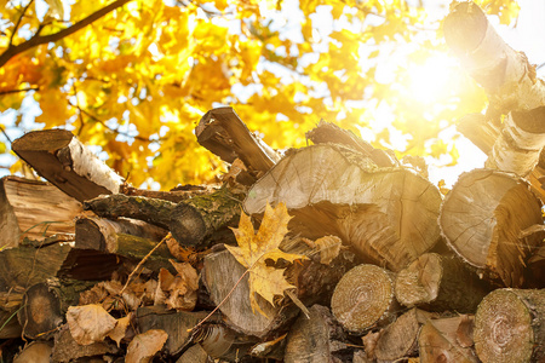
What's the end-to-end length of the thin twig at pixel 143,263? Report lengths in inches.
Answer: 5.1 inches.
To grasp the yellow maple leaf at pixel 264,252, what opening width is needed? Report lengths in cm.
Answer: 9.9 centimetres.
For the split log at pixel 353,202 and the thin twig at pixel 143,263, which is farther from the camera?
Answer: The thin twig.
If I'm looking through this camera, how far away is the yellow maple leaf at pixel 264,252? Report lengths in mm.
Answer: 693 millimetres.
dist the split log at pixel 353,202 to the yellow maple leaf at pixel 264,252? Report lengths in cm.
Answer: 13.1 centimetres.
